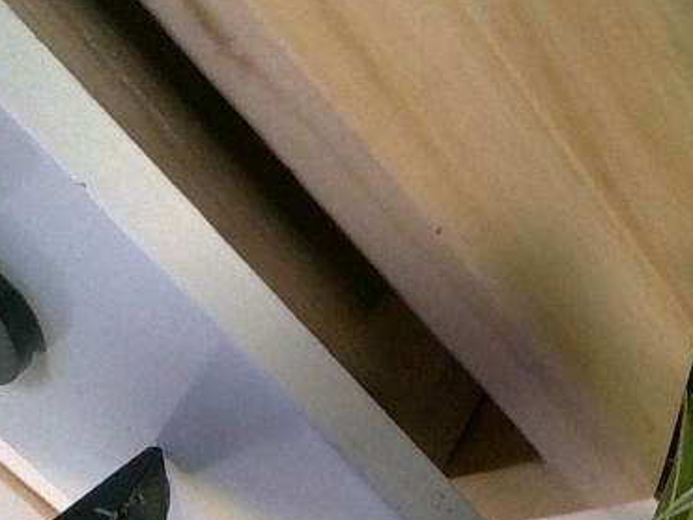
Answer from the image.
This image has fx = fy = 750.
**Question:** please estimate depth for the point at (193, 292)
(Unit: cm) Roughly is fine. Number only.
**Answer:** 8

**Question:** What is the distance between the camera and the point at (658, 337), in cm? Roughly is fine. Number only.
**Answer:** 10

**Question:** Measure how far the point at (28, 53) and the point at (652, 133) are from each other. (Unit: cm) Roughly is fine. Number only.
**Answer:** 10

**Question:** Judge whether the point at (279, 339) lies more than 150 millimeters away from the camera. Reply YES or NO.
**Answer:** NO

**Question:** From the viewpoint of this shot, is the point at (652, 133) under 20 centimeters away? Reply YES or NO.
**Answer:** YES

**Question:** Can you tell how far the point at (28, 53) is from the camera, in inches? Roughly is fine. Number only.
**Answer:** 3

